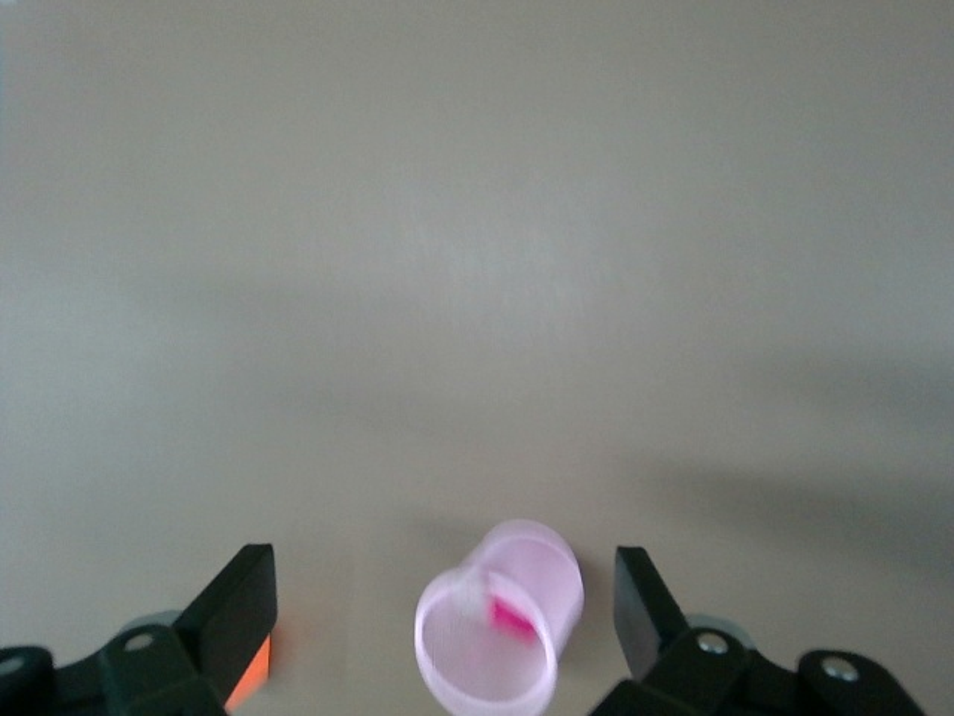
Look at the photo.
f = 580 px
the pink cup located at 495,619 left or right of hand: right
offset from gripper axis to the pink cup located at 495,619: right 0.8 inches / down 5.6 inches
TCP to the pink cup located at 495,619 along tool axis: 9.3 inches
